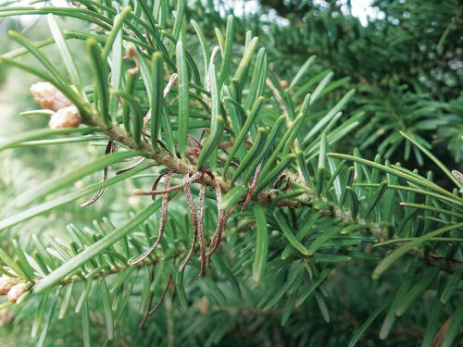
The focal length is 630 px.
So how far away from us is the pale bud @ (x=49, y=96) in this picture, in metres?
0.113 m
